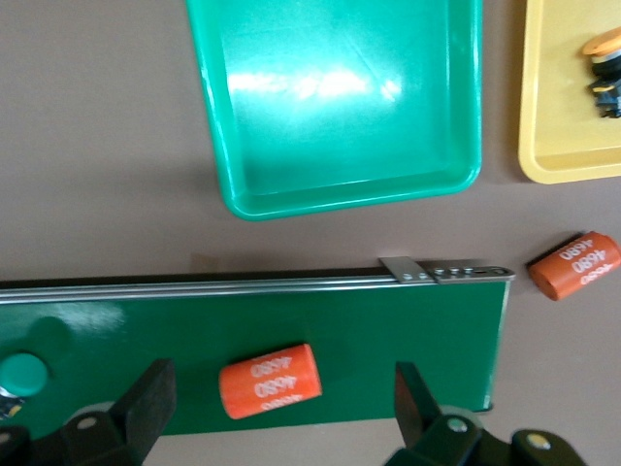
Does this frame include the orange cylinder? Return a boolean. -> True
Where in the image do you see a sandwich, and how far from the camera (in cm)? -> This photo doesn't show any sandwich.
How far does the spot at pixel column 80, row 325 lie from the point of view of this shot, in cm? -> Around 32.6 centimeters.
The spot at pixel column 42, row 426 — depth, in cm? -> 34.9 centimeters or so.
